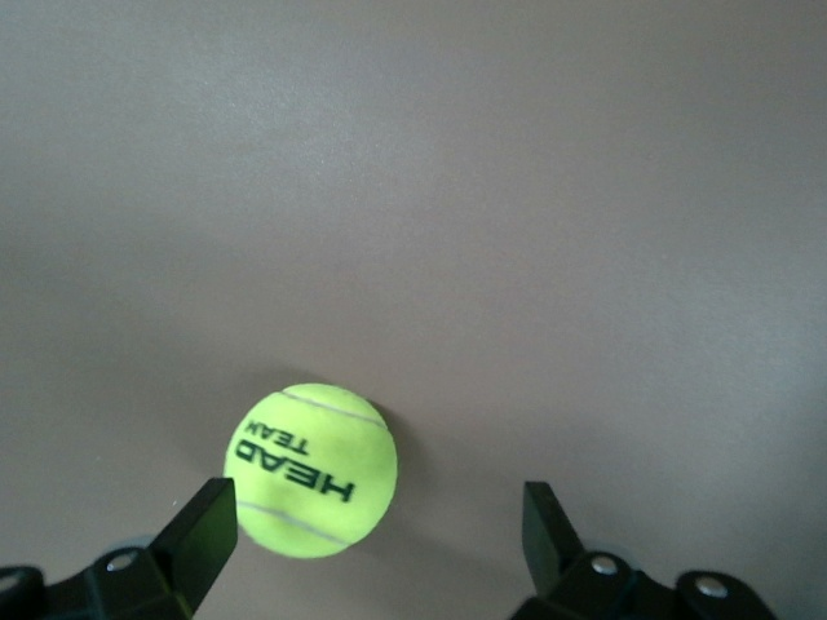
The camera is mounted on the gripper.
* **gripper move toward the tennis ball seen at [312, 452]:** Left: 2.9 cm; up: 0.3 cm; forward: 2.7 cm.
